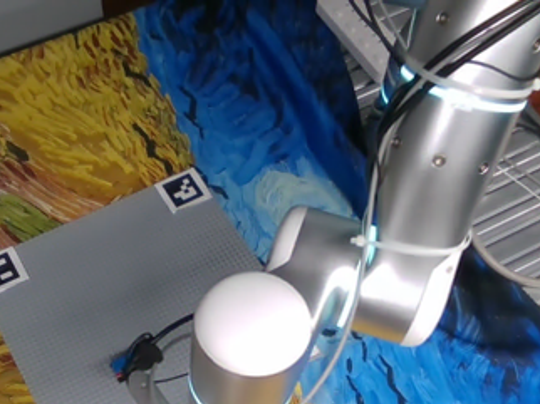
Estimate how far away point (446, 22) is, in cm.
56.4
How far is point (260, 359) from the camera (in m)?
0.579
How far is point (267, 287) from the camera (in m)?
0.591
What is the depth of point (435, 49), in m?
0.576
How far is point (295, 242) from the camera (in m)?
0.672
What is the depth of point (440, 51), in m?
0.573
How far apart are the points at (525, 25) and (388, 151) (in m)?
0.137
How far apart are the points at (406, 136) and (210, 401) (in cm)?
27.7
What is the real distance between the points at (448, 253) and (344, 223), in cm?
9.8
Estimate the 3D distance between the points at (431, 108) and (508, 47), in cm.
6.7
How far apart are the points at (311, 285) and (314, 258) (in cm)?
6.3
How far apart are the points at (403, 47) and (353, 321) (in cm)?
49.2
